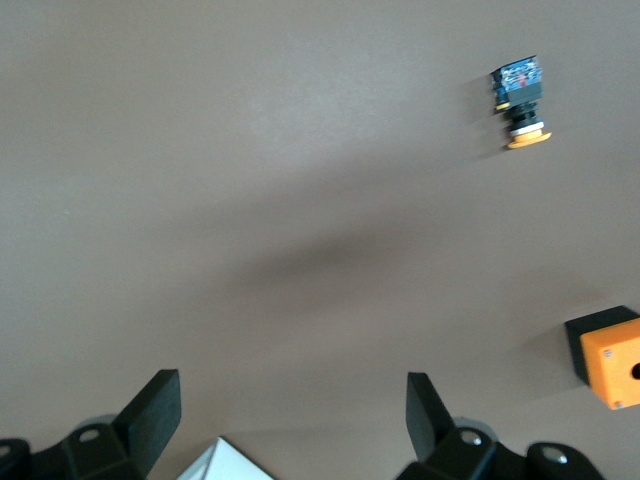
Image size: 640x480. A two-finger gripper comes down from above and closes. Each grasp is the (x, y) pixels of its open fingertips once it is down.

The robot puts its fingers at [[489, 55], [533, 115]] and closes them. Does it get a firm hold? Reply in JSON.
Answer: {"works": false, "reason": "finger_hits_object"}

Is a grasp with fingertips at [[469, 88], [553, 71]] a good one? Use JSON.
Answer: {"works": true}

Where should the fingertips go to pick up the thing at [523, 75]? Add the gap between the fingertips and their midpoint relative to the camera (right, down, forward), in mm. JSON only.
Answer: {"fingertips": [[477, 116], [551, 92]], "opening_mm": 77, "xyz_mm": [195, -139, 390]}

